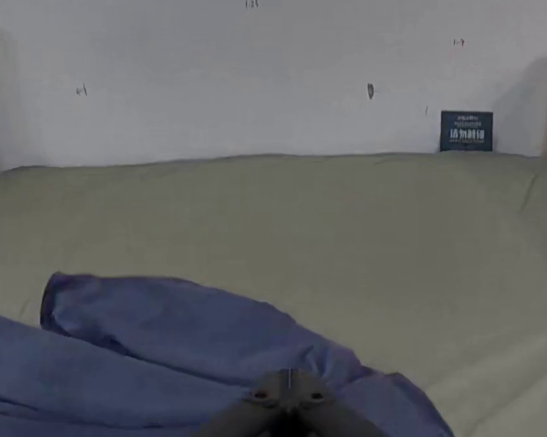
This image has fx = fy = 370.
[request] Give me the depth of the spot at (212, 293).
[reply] 446 millimeters.
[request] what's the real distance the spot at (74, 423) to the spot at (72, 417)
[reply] 5 millimeters.
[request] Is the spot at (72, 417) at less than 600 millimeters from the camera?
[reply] Yes.
